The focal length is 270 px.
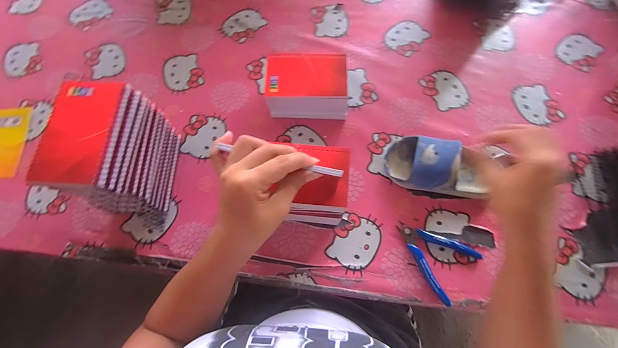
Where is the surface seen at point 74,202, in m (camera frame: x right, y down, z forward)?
(-0.380, 0.047, 0.430)

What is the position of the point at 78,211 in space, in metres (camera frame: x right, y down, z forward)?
(-0.365, 0.059, 0.420)

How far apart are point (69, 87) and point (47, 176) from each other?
11.7cm

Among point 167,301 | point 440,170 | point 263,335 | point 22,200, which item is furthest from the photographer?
point 22,200

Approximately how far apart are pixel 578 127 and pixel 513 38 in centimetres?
19.8

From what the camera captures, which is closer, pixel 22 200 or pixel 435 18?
pixel 22 200

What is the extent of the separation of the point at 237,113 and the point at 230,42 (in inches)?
6.27

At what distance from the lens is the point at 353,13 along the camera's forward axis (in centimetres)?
53.4

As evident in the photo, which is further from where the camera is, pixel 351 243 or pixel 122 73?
pixel 122 73

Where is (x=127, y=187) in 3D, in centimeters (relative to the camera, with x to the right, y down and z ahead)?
(-22.5, 1.7, 33.0)

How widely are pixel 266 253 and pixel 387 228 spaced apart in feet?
0.61

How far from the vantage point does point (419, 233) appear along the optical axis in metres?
0.40

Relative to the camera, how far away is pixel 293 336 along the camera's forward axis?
0.828ft

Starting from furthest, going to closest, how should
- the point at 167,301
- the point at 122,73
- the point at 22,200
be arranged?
the point at 122,73 > the point at 22,200 > the point at 167,301

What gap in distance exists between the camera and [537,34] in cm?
51.0

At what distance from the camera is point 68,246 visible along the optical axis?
1.324 feet

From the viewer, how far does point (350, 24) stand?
52.5 cm

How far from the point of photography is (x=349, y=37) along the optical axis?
518mm

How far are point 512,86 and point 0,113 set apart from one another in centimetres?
91.2

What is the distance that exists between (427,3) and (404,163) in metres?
0.35

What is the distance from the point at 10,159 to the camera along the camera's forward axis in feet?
1.47

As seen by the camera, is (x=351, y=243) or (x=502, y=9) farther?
(x=502, y=9)

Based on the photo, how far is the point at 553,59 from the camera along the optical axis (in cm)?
49.4
